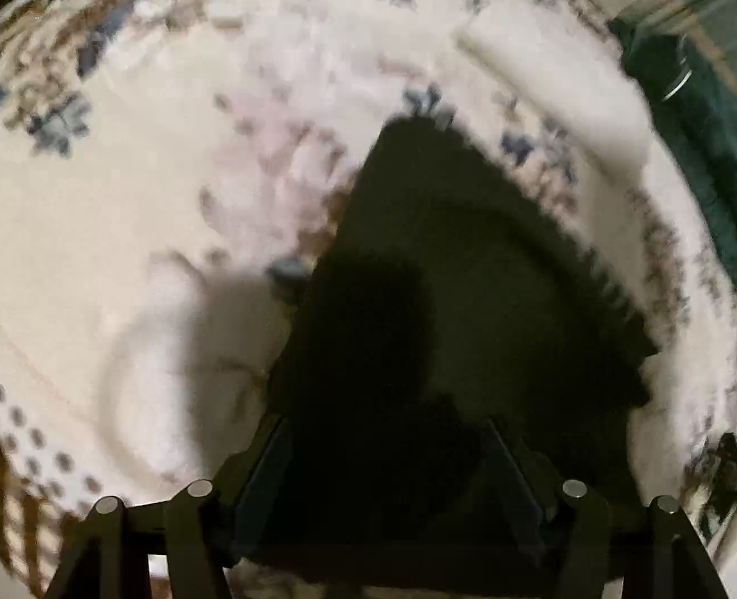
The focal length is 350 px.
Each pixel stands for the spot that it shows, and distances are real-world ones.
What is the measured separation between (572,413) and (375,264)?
17.5 cm

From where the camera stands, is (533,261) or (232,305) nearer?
(232,305)

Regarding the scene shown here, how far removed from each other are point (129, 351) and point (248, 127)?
13.7 centimetres

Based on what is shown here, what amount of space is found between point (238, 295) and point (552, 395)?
200mm

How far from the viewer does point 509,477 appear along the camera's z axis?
0.259 ft

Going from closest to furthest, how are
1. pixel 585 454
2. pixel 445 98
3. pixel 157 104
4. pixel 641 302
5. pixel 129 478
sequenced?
pixel 129 478 → pixel 157 104 → pixel 585 454 → pixel 445 98 → pixel 641 302

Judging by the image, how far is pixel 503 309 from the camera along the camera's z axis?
197 mm

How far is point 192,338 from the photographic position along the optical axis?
0.147 m

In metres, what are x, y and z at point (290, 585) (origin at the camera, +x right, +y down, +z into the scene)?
(-0.045, 0.152, 0.135)

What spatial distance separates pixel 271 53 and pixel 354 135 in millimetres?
91

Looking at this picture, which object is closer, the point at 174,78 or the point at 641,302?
the point at 174,78

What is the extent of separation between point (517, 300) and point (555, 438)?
0.100 m

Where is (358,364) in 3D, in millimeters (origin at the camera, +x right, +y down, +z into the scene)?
(-5, 30, 161)

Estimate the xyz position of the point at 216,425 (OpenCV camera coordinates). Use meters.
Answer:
(-0.072, 0.057, 0.143)

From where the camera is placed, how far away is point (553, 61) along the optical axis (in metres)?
0.260

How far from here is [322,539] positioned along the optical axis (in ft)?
0.442

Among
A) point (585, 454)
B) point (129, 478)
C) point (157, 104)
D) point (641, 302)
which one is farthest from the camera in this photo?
point (641, 302)

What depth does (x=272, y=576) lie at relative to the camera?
0.133m

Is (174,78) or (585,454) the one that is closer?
(174,78)

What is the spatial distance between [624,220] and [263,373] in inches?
15.85

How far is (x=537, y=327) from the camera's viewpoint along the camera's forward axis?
20.4cm

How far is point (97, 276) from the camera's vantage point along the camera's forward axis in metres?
0.132

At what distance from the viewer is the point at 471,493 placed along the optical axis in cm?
16.0
